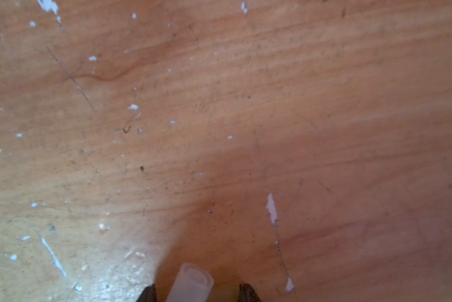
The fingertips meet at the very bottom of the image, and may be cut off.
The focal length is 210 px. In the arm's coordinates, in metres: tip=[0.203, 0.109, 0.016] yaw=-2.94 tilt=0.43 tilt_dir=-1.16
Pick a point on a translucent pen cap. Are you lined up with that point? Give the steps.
Translucent pen cap: pixel (193, 284)
Spot straight below the gripper: (195, 296)
Gap right in the picture ≈ -0.001 m
Gap up in the picture ≈ 0.005 m
Picture right, in the arm's axes = (cos(yaw), sin(yaw)) = (cos(-2.94), sin(-2.94)) = (-0.980, -0.200)
Picture up, in the arm's axes = (-sin(yaw), cos(yaw)) = (0.200, -0.980)
Move = gap right × picture right + gap up × picture up = -0.001 × (-0.980, -0.200) + 0.005 × (0.200, -0.980) = (0.002, -0.005) m
Goal = tip + move = (0.203, 0.109) + (0.002, -0.005) = (0.205, 0.104) m
Length of the move = √(0.002² + (-0.005)²) = 0.005 m
Lined up (within 0.02 m)? 0.005 < 0.02, so yes
